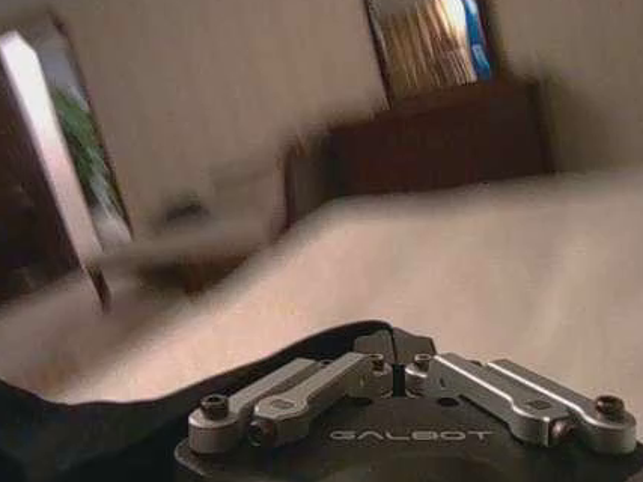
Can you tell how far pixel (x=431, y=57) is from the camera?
3249 millimeters
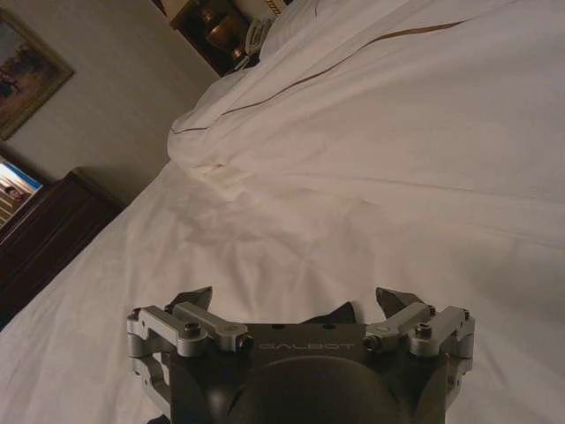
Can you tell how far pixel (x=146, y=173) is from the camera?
3224 millimeters
